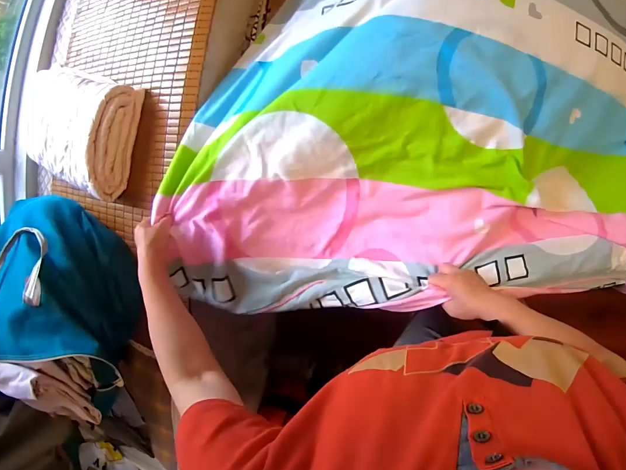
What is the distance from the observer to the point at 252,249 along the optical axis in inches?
25.58

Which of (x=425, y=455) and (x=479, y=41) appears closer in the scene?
(x=425, y=455)

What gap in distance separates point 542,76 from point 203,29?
0.675 m

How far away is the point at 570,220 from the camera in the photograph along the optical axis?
58.7 cm

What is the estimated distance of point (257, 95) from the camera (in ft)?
2.057

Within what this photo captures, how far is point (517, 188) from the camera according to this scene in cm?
56.0

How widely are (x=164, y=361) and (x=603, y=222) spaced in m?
0.835

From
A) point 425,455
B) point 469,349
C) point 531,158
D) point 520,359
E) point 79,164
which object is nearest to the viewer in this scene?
point 425,455

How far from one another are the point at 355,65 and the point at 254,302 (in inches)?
17.31

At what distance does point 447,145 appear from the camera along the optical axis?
56.7cm

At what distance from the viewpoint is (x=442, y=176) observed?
0.586m

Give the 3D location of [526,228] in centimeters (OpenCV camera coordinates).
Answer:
(41.3, -0.8, 60.9)

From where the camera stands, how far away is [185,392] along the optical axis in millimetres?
401

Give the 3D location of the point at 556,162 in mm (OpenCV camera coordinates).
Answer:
(472, -139, 574)

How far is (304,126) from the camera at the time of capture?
1.870 ft

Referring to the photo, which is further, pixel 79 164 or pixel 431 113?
pixel 79 164

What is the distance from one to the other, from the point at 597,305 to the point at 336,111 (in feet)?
6.765

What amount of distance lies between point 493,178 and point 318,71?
356mm

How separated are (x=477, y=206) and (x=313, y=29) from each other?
473 millimetres

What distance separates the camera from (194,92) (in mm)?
646

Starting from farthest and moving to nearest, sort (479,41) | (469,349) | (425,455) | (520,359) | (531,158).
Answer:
(531,158)
(479,41)
(469,349)
(520,359)
(425,455)

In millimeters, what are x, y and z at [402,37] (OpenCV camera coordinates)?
(135, -324, 510)

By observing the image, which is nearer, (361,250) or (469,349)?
(469,349)
